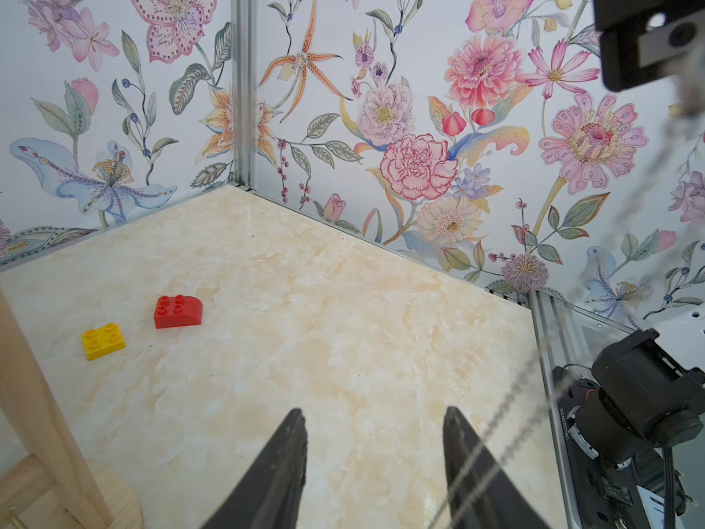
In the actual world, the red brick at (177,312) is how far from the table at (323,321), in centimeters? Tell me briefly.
The straight-line distance between the red brick at (177,312) and the table at (323,321) is 18.1 cm.
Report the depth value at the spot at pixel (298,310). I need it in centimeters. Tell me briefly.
In this image, the depth of the spot at pixel (298,310) is roughly 44.7 cm.
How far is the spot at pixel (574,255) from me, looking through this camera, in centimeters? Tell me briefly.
The range from the camera to the spot at pixel (574,255) is 55.9 cm.
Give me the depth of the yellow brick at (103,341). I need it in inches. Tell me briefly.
The distance from the camera to the yellow brick at (103,341) is 13.6 in.
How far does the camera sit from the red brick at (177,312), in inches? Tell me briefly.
The depth of the red brick at (177,312) is 15.0 in.
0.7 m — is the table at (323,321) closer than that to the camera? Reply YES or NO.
YES
